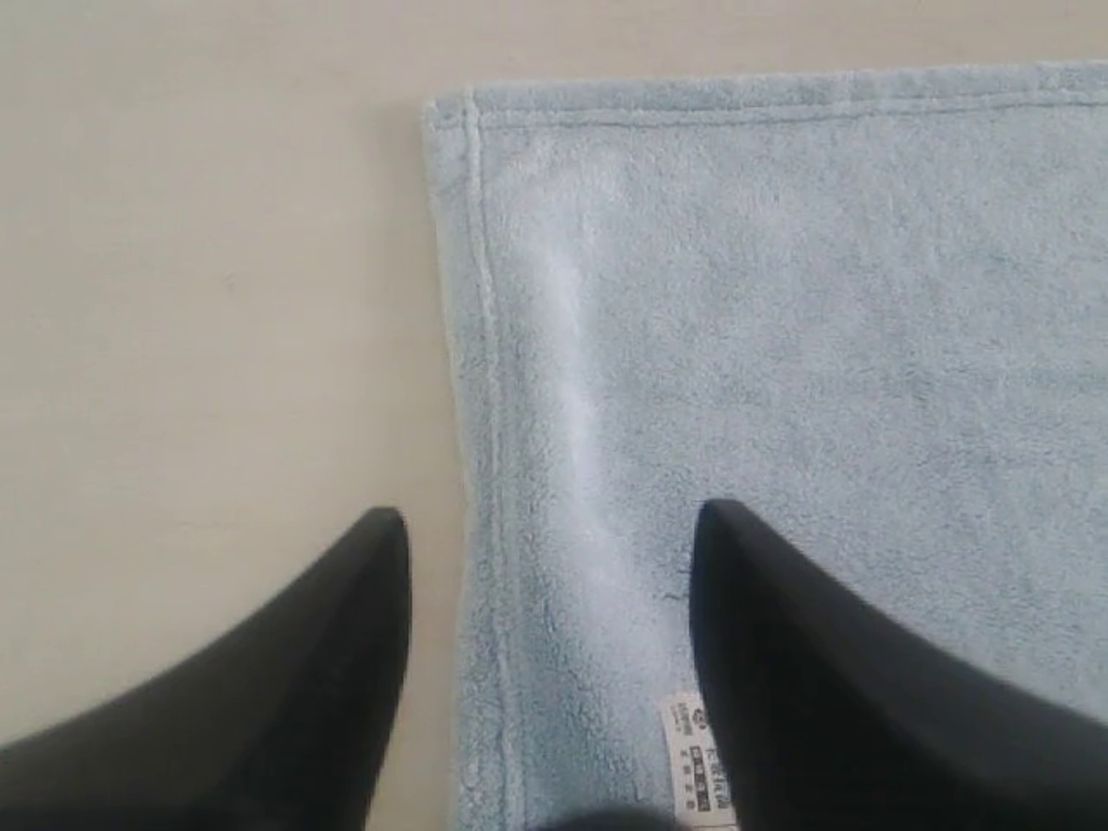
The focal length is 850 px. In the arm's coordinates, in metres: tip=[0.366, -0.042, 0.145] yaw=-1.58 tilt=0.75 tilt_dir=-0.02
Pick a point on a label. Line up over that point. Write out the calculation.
Label: at (702, 792)
Going straight down, the gripper lands at: (549, 677)
Error right in the image ≈ 0.044 m
Error up in the image ≈ -0.032 m
Image right, in the arm's axes = (cos(yaw), sin(yaw)) = (cos(-1.58), sin(-1.58)) = (-0.009, -1.000)
Image up, in the arm's axes = (-sin(yaw), cos(yaw)) = (1.000, -0.009)
Move = error right · image right + error up · image up = 0.044 · (-0.009, -1.000) + (-0.032) · (1.000, -0.009) = (-0.032, -0.044) m
Goal = tip + move = (0.366, -0.042) + (-0.032, -0.044) = (0.334, -0.086) m
Distance to move = √((-0.032)² + (-0.044)²) = 0.054 m
Lined up before the move (within 0.02 m)? 0.054 ≥ 0.02, so no
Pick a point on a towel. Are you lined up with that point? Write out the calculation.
Towel: at (809, 298)
Going straight down, the gripper lands at: (549, 677)
Error right in the image ≈ 0.100 m
Error up in the image ≈ 0.138 m
Image right, in the arm's axes = (cos(yaw), sin(yaw)) = (cos(-1.58), sin(-1.58)) = (-0.009, -1.000)
Image up, in the arm's axes = (-sin(yaw), cos(yaw)) = (1.000, -0.009)
Move = error right · image right + error up · image up = 0.100 · (-0.009, -1.000) + 0.138 · (1.000, -0.009) = (0.137, -0.101) m
Goal = tip + move = (0.366, -0.042) + (0.137, -0.101) = (0.503, -0.143) m
Distance to move = √(0.137² + (-0.101)²) = 0.170 m
Lined up (within 0.02 m)? 0.170 ≥ 0.02, so no
